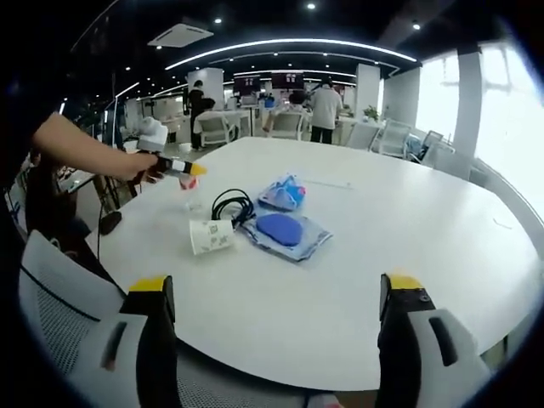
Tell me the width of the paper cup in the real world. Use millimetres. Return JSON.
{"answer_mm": 59}
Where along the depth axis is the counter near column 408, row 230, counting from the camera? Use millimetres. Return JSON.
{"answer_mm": 383}
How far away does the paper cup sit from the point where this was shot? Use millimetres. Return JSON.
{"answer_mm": 313}
